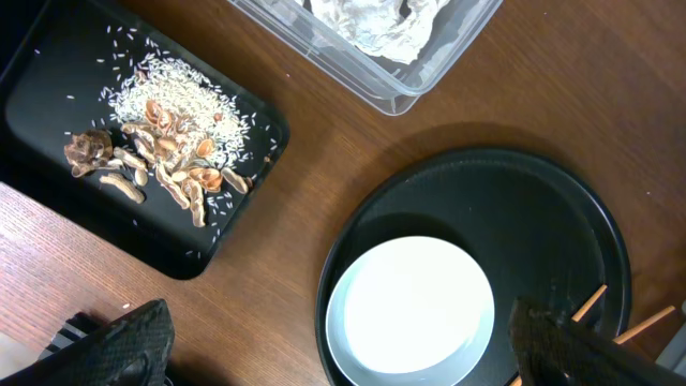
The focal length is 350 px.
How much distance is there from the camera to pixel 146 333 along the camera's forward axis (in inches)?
3.29

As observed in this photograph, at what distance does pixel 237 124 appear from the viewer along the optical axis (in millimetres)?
347

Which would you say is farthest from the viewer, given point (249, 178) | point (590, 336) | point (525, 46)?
point (525, 46)

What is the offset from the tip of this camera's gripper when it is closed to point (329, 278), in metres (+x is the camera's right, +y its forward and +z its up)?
(-0.015, 0.270, -0.054)

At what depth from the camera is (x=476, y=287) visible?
387 mm

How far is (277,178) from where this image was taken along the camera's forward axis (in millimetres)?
363

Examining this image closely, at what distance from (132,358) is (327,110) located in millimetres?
311

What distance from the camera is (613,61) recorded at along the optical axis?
1.287 ft

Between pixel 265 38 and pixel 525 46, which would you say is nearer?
pixel 265 38

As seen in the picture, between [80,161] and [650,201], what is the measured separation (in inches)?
24.66

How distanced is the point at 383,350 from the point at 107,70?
0.406 m

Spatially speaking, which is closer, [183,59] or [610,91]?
[183,59]

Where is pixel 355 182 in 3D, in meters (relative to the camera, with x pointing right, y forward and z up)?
(0.012, 0.373, 0.012)

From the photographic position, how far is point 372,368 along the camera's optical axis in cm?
39.2

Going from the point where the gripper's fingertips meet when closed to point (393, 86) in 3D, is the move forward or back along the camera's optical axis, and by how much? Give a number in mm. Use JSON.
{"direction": "forward", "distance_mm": 235}

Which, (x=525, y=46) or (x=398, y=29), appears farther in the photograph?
(x=525, y=46)

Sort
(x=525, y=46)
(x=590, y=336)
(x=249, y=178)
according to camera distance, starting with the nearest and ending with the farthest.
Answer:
1. (x=590, y=336)
2. (x=249, y=178)
3. (x=525, y=46)

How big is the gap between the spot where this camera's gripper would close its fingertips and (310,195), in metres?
0.278

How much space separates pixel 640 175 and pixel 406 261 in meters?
0.302

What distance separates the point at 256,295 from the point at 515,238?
29.6 centimetres

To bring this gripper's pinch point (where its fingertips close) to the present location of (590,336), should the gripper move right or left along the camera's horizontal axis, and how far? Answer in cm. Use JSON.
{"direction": "right", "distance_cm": 5.1}

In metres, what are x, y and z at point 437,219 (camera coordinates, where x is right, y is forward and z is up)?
(0.103, 0.385, -0.028)

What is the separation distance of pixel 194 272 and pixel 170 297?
0.042m

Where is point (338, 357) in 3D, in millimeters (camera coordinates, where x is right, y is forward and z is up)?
(-7, 371, -175)

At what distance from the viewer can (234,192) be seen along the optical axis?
1.163 ft

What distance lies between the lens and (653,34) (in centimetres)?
39.4

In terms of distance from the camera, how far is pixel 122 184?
34.1 cm
